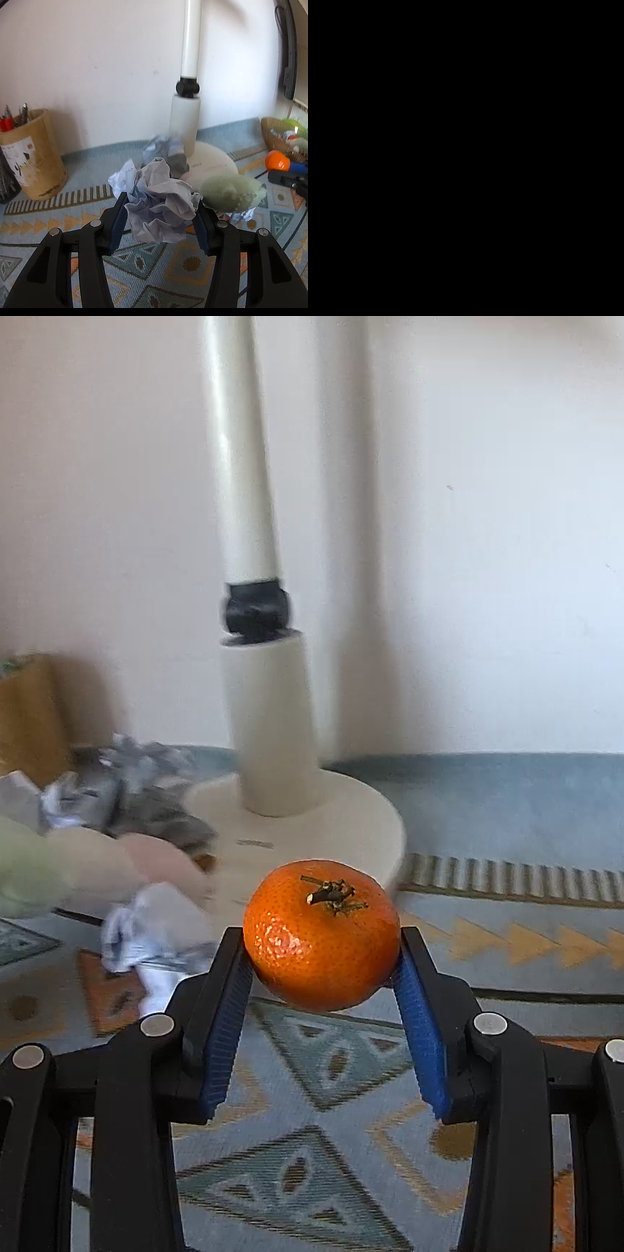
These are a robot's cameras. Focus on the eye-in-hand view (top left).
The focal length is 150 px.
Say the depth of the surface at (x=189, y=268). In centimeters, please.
11.1 cm
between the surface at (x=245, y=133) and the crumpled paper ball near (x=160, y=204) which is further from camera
the surface at (x=245, y=133)
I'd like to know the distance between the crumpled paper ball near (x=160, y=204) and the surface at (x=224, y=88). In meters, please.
0.332 m
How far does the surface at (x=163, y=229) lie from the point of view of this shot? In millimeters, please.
93 mm
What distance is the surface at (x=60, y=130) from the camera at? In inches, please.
8.8 in
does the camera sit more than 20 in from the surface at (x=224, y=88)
no
